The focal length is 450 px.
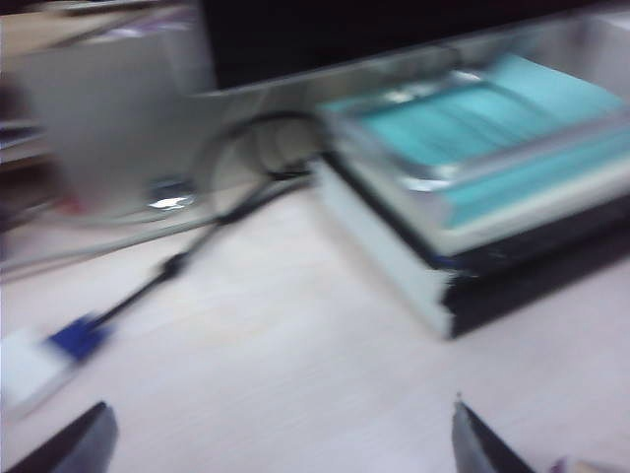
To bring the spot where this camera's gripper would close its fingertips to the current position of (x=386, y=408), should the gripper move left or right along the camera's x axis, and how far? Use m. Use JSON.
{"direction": "right", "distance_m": 0.051}

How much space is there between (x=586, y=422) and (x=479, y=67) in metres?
0.35

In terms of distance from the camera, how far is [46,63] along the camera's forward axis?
1.163 ft

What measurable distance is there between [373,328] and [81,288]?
247 mm

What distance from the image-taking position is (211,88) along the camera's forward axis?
0.26m

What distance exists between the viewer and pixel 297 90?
0.42m

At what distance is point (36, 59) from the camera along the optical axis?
35.1cm

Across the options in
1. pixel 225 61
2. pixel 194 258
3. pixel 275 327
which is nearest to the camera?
pixel 225 61

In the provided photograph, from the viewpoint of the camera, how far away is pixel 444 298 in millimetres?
326

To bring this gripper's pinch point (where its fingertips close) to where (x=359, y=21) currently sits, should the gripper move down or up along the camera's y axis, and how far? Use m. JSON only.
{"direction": "up", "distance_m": 0.169}

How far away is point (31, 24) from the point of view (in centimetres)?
48.1

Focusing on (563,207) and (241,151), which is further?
(241,151)

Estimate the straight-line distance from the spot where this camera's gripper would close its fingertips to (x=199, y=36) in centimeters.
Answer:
21.4

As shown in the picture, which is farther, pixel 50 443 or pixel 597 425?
pixel 597 425

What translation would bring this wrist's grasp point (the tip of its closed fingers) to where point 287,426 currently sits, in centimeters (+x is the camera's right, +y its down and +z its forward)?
(-1.3, 8.3, 19.3)

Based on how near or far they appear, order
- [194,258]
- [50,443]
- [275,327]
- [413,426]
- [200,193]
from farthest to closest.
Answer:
[200,193]
[194,258]
[275,327]
[413,426]
[50,443]

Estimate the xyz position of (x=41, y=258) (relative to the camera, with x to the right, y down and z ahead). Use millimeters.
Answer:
(-253, 19, 403)

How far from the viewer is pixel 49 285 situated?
38.1 centimetres

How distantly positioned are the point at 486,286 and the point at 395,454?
0.455ft

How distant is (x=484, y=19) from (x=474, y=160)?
0.320 ft

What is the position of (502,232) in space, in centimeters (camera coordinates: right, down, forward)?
(13.9, -0.4, 34.9)

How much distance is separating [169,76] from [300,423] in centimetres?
30.6

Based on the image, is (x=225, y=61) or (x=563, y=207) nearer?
(x=225, y=61)

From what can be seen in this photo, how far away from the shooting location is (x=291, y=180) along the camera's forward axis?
0.50m

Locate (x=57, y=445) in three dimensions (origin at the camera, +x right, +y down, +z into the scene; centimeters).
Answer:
(-4.7, 3.7, 7.9)

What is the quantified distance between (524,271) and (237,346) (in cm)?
22.7

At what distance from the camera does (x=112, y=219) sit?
445 millimetres
